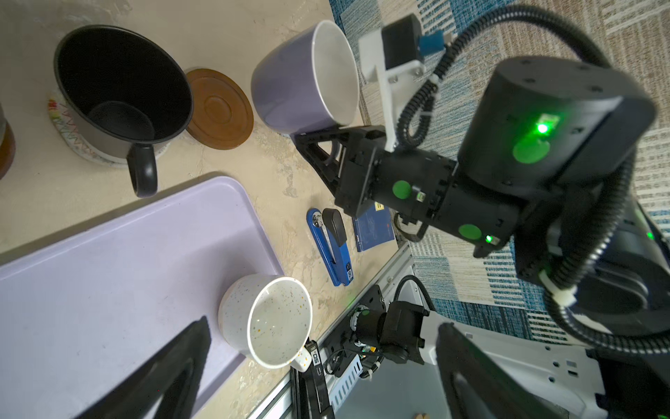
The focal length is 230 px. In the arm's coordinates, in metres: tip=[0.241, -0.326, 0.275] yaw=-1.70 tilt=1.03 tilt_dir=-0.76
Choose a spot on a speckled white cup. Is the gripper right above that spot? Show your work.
Speckled white cup: at (266, 303)
Going straight down, the gripper lands at: (168, 300)
Error right in the picture ≈ 0.112 m
Error up in the picture ≈ -0.007 m
Picture right, in the arm's axes = (cos(yaw), sin(yaw)) = (cos(-1.70), sin(-1.70)) = (-0.129, -0.992)
Picture up, in the arm's axes = (-sin(yaw), cos(yaw)) = (0.992, -0.129)
Move = error right × picture right + error up × picture up = 0.112 × (-0.129, -0.992) + (-0.007) × (0.992, -0.129) = (-0.021, -0.110) m
Target = tip + move = (0.241, -0.326) + (-0.021, -0.110) = (0.220, -0.436) m
Length of the move = √((-0.021)² + (-0.110)²) = 0.112 m
Lined up (within 0.02 m)? 0.112 ≥ 0.02, so no
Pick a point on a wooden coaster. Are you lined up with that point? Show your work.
Wooden coaster: at (222, 121)
Going straight down, the gripper lands at: (168, 300)
Error right in the picture ≈ 0.025 m
Error up in the picture ≈ 0.226 m
Picture right, in the arm's axes = (cos(yaw), sin(yaw)) = (cos(-1.70), sin(-1.70)) = (-0.129, -0.992)
Picture up, in the arm's axes = (-sin(yaw), cos(yaw)) = (0.992, -0.129)
Move = error right × picture right + error up × picture up = 0.025 × (-0.129, -0.992) + 0.226 × (0.992, -0.129) = (0.221, -0.054) m
Target = tip + move = (0.241, -0.326) + (0.221, -0.054) = (0.462, -0.380) m
Length of the move = √(0.221² + (-0.054)²) = 0.228 m
Lined up (within 0.02 m)? 0.228 ≥ 0.02, so no
